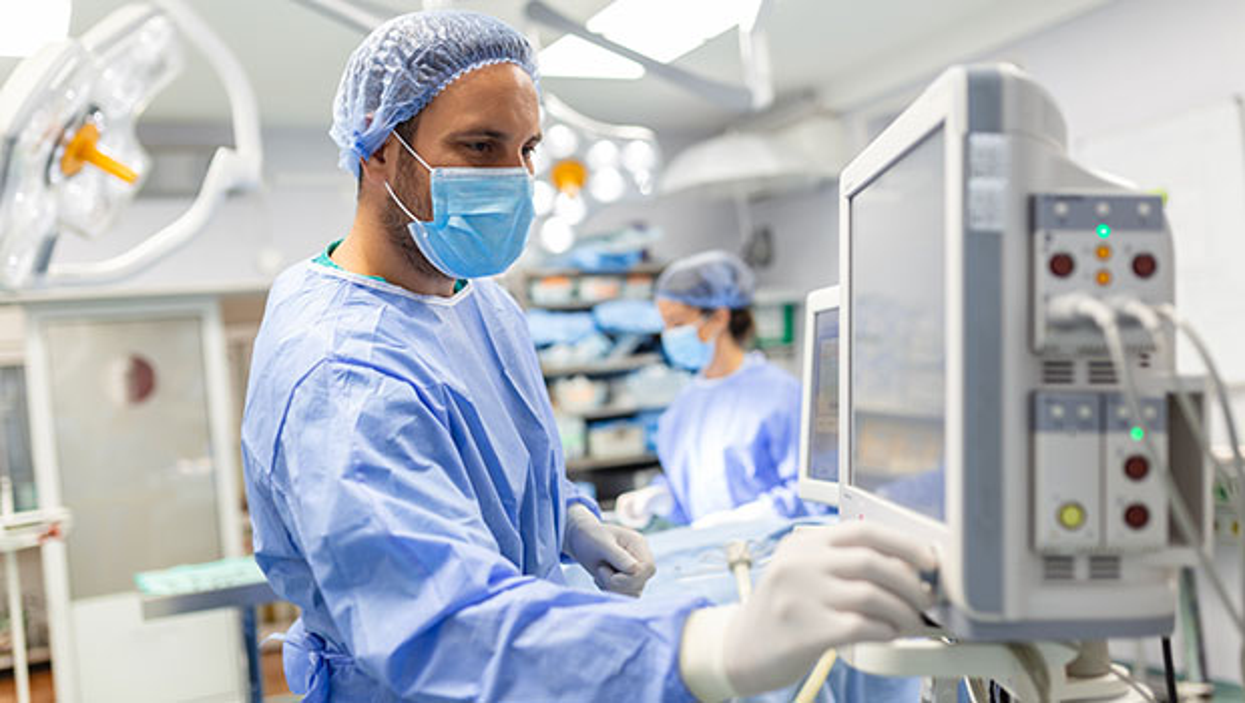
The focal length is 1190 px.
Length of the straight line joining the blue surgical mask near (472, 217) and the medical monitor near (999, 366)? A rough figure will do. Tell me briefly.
About 55 cm.

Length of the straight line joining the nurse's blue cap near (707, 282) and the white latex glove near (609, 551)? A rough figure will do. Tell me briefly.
About 147 cm.

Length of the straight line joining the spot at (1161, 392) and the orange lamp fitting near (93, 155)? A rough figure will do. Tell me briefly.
About 126 cm.

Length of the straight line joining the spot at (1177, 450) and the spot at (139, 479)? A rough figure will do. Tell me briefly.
About 323 cm.

